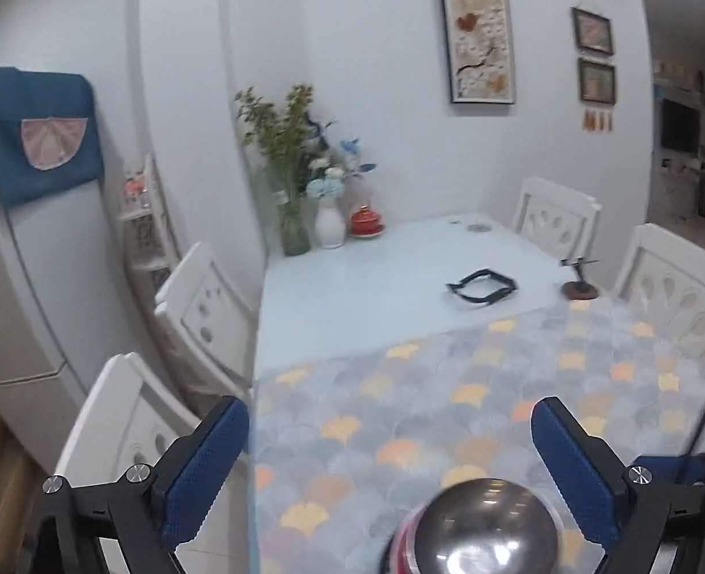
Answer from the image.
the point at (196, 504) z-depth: 7.4 cm.
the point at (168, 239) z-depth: 90.0 cm.
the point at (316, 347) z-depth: 64.6 cm.
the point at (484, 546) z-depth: 20.0 cm.
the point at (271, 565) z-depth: 28.1 cm.
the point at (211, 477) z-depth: 8.4 cm.
